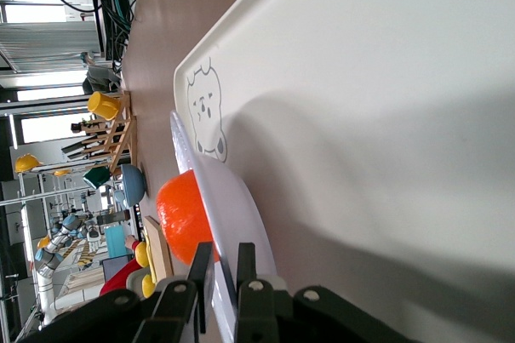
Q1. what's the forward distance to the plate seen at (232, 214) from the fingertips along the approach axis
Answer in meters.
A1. 0.020m

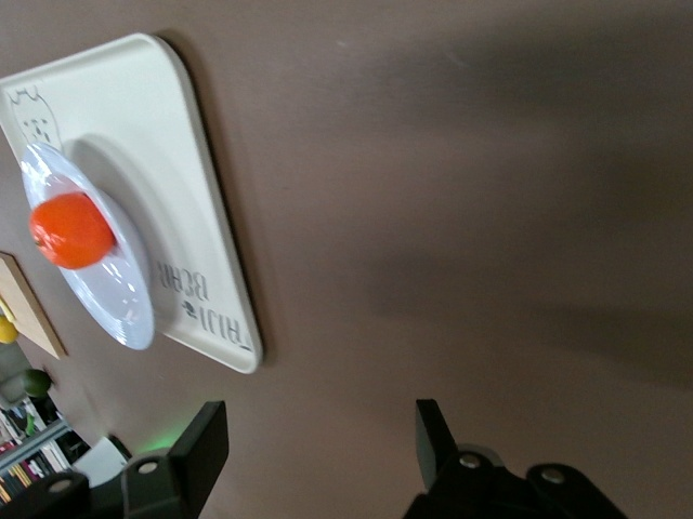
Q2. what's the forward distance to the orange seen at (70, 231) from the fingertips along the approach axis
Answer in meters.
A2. 0.236m

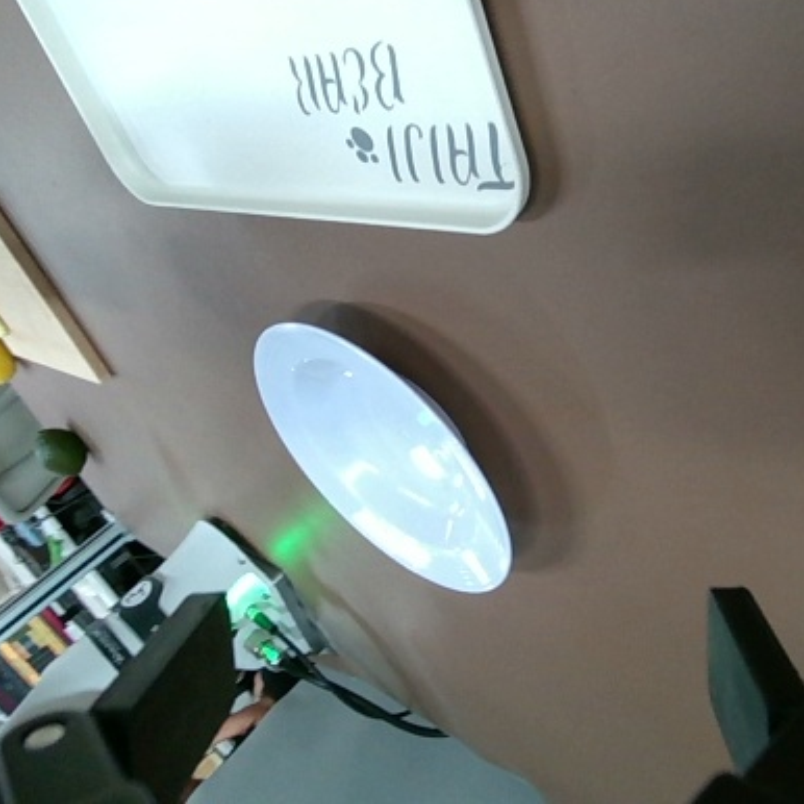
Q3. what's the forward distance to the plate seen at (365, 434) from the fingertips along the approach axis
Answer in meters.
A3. 0.389m

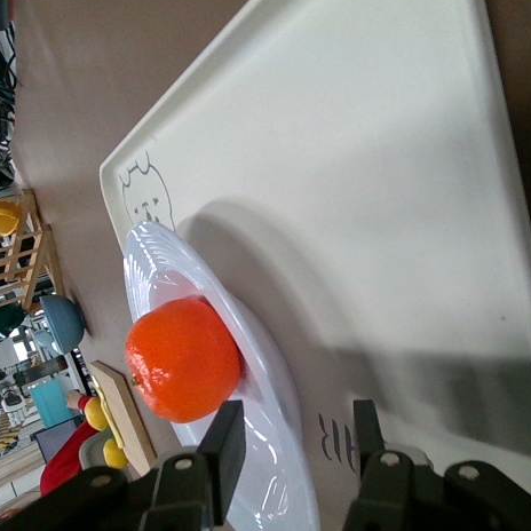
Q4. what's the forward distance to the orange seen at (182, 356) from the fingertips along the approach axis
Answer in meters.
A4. 0.073m

